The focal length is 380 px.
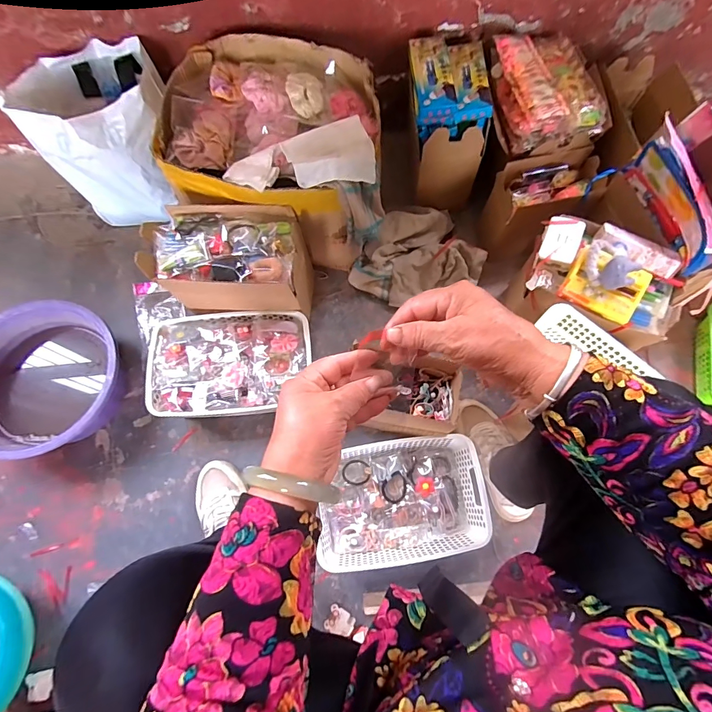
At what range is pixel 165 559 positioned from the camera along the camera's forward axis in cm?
34.4

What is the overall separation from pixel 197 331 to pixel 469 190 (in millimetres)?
680

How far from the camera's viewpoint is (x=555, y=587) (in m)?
0.34

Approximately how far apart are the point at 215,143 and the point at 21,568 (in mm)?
838

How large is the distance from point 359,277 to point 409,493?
477 mm

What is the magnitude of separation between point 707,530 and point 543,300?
0.47 metres

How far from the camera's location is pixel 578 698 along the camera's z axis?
0.19m

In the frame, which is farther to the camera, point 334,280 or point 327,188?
point 334,280

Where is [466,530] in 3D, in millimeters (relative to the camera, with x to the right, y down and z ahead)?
(206, 325, 688)

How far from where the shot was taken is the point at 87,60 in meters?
0.82

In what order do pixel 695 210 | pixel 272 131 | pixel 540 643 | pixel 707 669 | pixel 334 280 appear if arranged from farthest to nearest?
pixel 334 280 > pixel 272 131 > pixel 695 210 > pixel 540 643 > pixel 707 669

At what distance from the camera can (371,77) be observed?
742 mm

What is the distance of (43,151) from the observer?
780mm

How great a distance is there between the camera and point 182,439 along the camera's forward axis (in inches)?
31.01

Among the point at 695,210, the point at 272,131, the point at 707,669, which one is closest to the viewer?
the point at 707,669

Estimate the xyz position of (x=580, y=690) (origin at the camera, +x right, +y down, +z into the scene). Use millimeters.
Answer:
(120, 179, 191)

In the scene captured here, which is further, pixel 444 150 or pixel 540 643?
pixel 444 150

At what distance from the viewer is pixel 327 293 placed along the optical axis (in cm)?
90.8

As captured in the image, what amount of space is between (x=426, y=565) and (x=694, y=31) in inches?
51.55

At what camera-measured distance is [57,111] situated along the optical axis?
0.77 meters

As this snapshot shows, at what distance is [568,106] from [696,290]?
1.389 feet

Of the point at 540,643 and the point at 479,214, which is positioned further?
the point at 479,214

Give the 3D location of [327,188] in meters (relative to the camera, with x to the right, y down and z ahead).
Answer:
(-0.045, -0.275, 0.652)
